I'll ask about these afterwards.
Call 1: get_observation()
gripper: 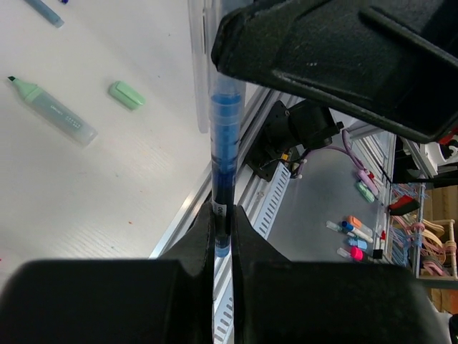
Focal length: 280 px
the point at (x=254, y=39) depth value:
0.058 m.
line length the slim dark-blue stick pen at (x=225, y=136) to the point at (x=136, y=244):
0.303 m.
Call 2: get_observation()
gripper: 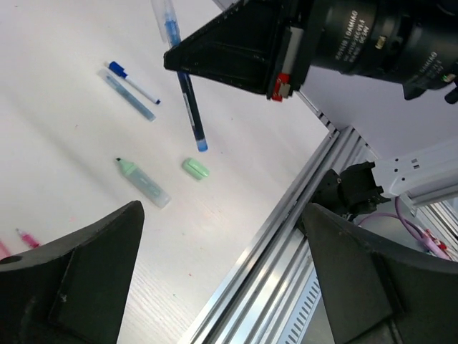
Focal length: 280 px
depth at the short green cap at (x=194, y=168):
0.475 m.
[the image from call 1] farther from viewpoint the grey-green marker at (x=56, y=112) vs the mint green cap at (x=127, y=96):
The mint green cap.
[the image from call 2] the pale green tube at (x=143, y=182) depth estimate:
0.426 m.
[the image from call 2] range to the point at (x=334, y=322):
0.115 m.
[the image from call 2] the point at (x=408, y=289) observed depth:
0.071 m.
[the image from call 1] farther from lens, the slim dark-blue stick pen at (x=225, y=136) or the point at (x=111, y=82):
The point at (x=111, y=82).
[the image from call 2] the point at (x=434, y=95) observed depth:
0.651 m.
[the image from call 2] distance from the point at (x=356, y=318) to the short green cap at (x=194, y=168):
0.397 m.
